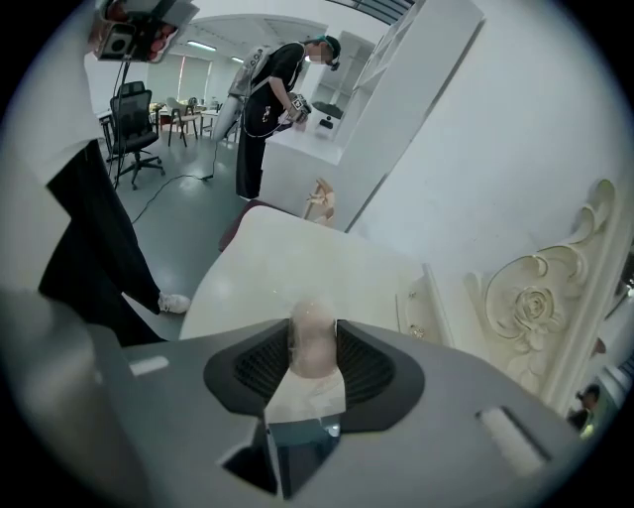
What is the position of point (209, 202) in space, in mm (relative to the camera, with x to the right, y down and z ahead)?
(-1064, -472, 1260)

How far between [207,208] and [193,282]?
754 millimetres

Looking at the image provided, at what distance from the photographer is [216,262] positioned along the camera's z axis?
7.47 inches

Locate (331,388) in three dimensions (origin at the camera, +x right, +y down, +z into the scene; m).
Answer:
(0.018, 0.170, 0.145)

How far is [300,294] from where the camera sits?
0.21 meters

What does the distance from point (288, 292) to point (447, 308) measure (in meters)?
0.24

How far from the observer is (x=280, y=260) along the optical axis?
0.767ft

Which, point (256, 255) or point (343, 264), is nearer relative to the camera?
point (256, 255)

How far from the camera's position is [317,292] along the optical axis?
22.4cm

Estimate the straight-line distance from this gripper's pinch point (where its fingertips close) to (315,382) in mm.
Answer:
112

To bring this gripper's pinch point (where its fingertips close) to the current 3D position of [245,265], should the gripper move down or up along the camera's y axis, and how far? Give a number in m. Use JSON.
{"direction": "up", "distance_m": 0.031}

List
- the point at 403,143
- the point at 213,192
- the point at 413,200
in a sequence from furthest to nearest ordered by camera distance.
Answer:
the point at 213,192, the point at 403,143, the point at 413,200

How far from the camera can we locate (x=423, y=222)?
0.43m

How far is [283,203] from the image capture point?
2.830 feet

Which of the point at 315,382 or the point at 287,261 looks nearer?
the point at 315,382

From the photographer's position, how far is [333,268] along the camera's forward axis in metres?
0.27

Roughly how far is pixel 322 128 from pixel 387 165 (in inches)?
55.46

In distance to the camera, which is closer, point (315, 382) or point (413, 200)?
point (315, 382)

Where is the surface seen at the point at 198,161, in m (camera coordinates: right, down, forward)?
(-1.719, -1.298, 1.642)

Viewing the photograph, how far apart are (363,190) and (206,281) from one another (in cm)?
82.8

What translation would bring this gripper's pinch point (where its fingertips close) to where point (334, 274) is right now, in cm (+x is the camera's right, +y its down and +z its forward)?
(3.8, -1.1, 15.1)

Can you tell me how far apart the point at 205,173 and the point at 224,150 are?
3.064 feet

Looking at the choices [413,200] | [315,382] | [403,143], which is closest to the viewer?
[315,382]

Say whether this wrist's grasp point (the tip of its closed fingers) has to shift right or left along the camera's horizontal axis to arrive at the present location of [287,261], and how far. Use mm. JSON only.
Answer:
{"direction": "left", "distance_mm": 40}

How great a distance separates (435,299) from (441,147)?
1.869ft

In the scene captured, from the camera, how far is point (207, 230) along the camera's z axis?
42.56 inches

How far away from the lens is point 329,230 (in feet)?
1.06
